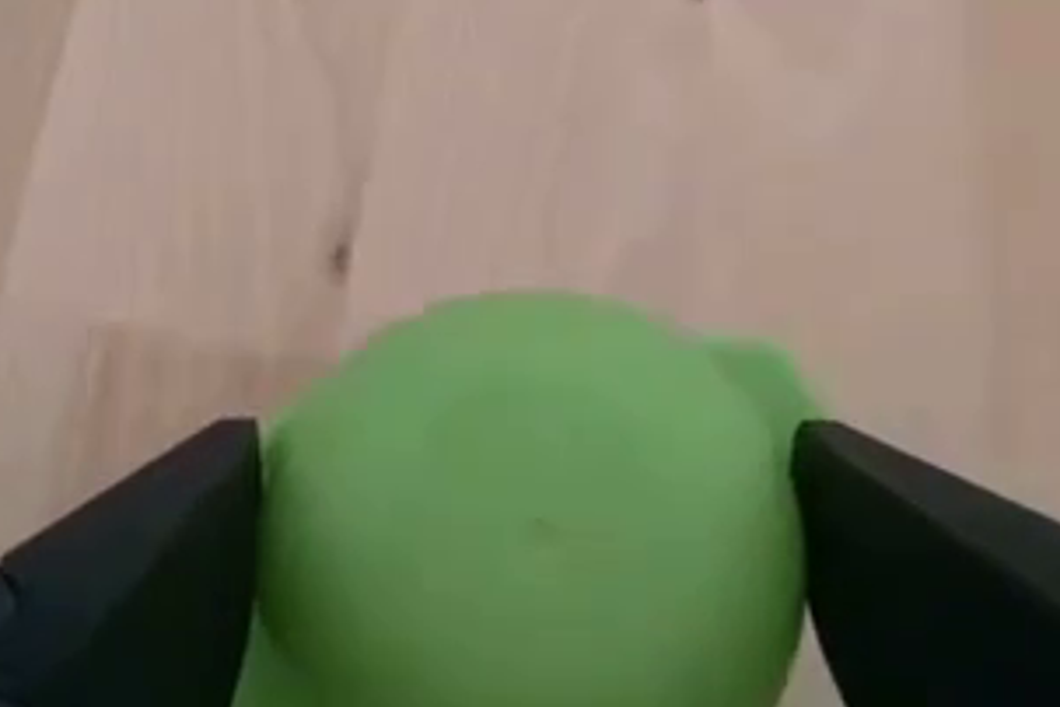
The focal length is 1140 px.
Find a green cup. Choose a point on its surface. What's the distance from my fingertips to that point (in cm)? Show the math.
Where the fingertips would meet: pixel (526, 496), depth ≈ 10.9 cm
Green cup: pixel (526, 565), depth ≈ 9.3 cm
Ahead = object depth − fingertip depth = 9.3 − 10.9 = -1.6 cm
Right of the fingertips ≈ -0.1 cm
Down from the fingertips ≈ 0.3 cm
Straight-line distance = √(ahead² + right² + down²) = √((-1.6)² + (-0.1)² + 0.3²) = 1.6 cm
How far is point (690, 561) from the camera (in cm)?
9.5
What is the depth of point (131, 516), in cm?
8.6
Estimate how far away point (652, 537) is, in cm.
9.5
